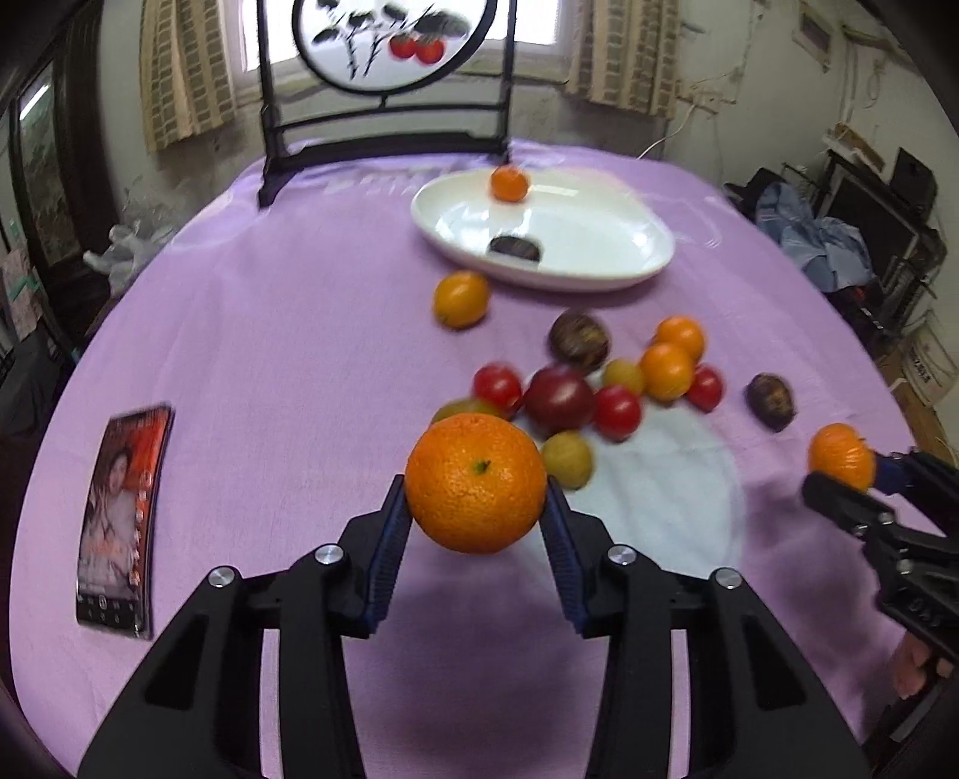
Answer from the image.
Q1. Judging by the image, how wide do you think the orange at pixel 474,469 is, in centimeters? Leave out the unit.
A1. 4.1

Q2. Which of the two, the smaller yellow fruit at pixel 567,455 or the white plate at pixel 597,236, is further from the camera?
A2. white plate

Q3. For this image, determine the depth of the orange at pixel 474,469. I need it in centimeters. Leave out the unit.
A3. 9.9

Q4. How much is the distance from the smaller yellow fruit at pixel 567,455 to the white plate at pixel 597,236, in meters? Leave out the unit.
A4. 0.280

